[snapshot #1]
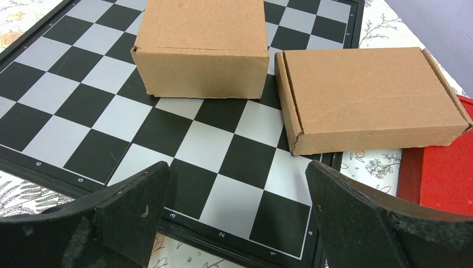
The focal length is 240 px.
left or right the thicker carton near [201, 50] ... Left.
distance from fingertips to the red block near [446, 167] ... 16.7 centimetres.
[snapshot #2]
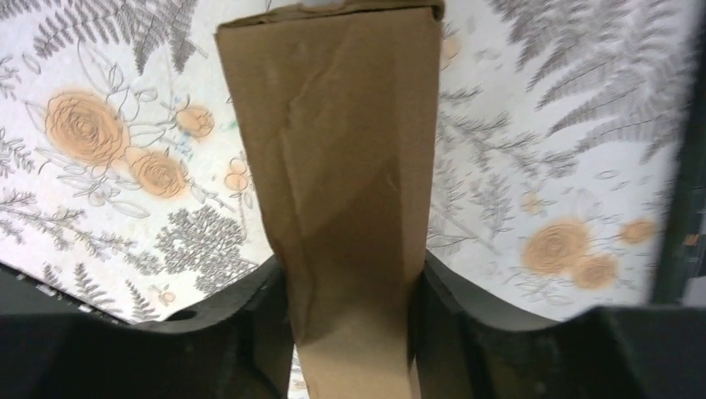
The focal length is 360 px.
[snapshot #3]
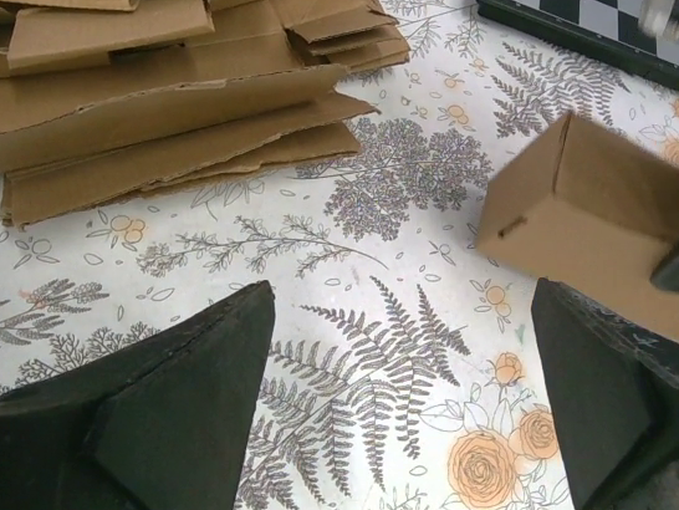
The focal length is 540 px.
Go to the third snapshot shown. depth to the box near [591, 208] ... 24.4 centimetres.
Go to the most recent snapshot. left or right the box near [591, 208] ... Right.
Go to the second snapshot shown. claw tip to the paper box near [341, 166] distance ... 6.4 centimetres.
